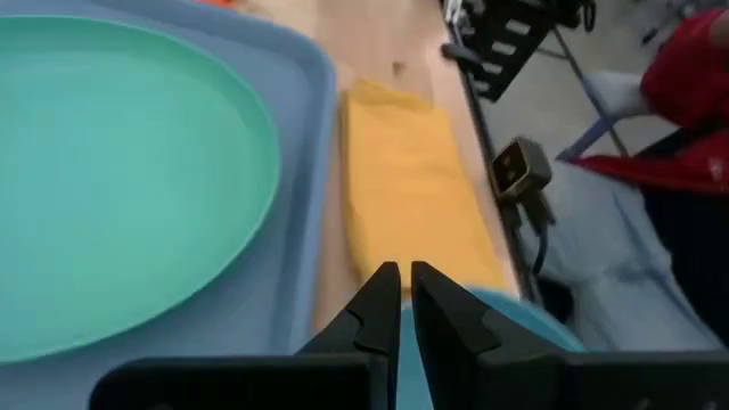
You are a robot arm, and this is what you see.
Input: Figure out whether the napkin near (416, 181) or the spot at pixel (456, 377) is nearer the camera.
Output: the spot at pixel (456, 377)
